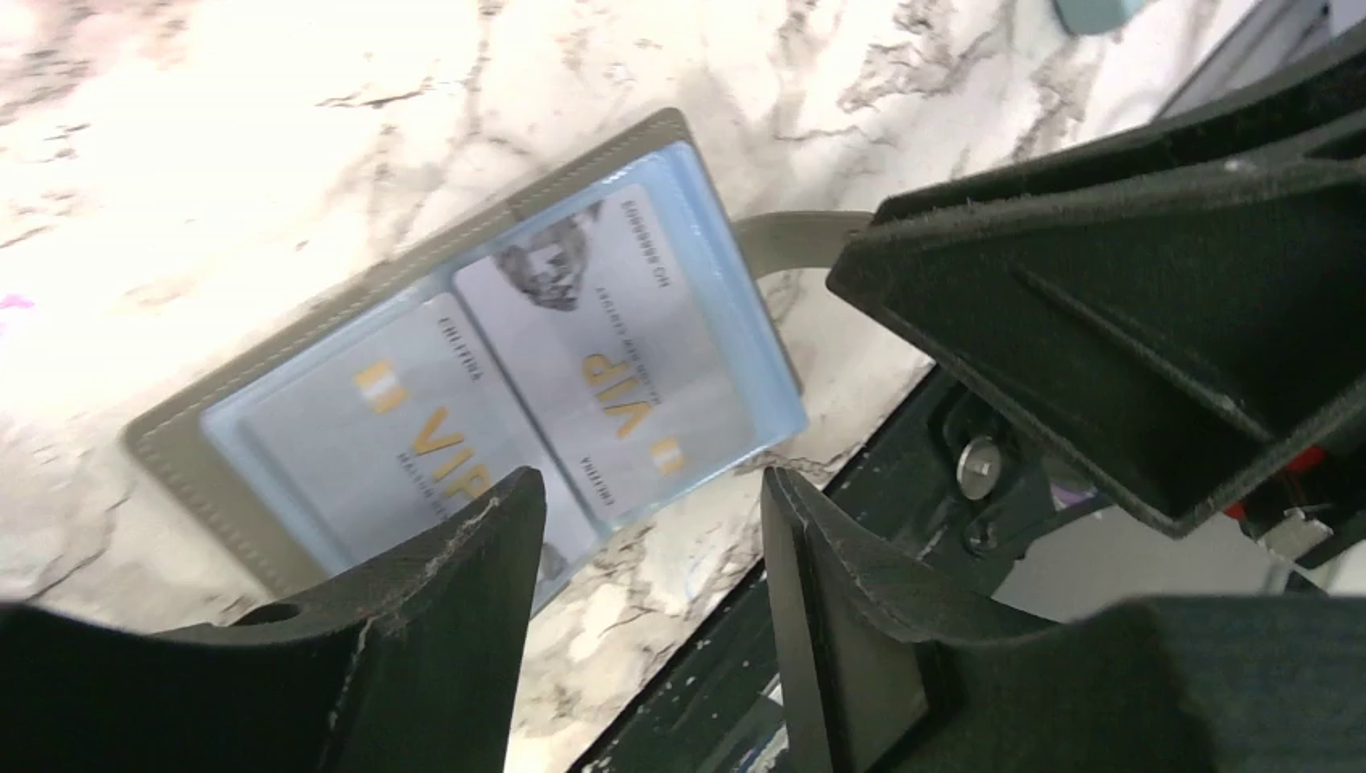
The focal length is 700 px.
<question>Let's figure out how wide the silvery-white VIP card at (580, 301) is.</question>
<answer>5.4 centimeters</answer>
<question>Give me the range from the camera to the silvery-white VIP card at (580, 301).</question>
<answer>18.8 centimeters</answer>
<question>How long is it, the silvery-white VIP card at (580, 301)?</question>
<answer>8.8 centimeters</answer>
